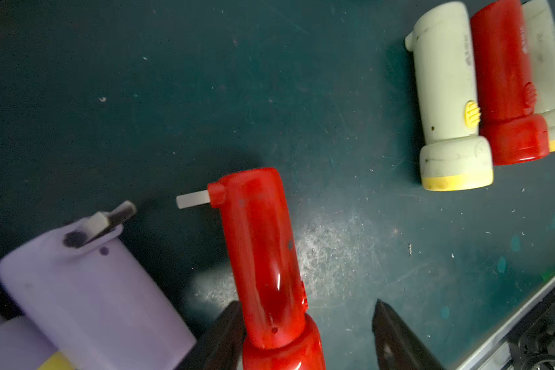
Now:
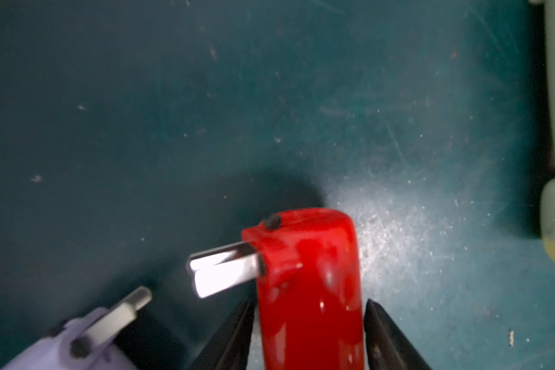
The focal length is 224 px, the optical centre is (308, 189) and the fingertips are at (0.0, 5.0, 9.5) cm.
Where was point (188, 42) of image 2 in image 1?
[219, 34]
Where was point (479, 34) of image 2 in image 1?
[383, 61]
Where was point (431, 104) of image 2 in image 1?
[359, 94]
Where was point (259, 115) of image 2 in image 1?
[260, 83]
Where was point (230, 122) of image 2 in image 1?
[241, 85]
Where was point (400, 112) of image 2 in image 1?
[342, 96]
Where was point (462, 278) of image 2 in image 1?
[379, 205]
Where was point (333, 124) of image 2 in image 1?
[304, 97]
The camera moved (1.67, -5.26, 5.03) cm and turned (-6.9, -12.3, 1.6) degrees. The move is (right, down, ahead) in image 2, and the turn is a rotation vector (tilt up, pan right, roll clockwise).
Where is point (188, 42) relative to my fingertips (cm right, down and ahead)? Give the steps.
In image 1: (219, 34)
Lens distortion: small
Without the rotation = (219, 34) rotated by (6.9, 12.3, -1.6) degrees = (261, 4)
Disparity in x = 261 - 188 = 73 px
Pixels from centre = 261 - 308 = -47 px
Depth = (focal length * move right - pixels from centre * move ahead) / disparity = (224 * 1.67 - (-47) * 5.03) / 73 = (374.08 - (-236.41)) / 73 = 610.49 / 73 = 8.4 cm
Right of the camera ≈ -4.5 cm
Down from the camera ≈ -5.1 cm
Offset = (right, down, depth) - fingertips = (-4.5, -5.1, 8.4) - (0.0, 5.0, 9.5) = (-4.5, -10.1, -1.1) cm
If I closed now, would that point be between the fingertips? no
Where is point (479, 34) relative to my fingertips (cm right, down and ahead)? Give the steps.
In image 1: (383, 61)
Lens distortion: small
Without the rotation = (383, 61) rotated by (6.9, 12.3, -1.6) degrees = (447, 2)
Disparity in x = 447 - 479 = -32 px
Pixels from centre = 447 - 308 = 139 px
Depth = (focal length * move right - pixels from centre * move ahead) / disparity = (224 * 1.67 - 139 * 5.03) / (-32) = (374.08 - 699.17) / (-32) = -325.09 / (-32) = 10.2 cm
Right of the camera ≈ 7.8 cm
Down from the camera ≈ -6.6 cm
Offset = (right, down, depth) - fingertips = (7.8, -6.6, 10.2) - (0.0, 5.0, 9.5) = (7.8, -11.6, 0.7) cm
If I closed now, would that point be between the fingertips? no
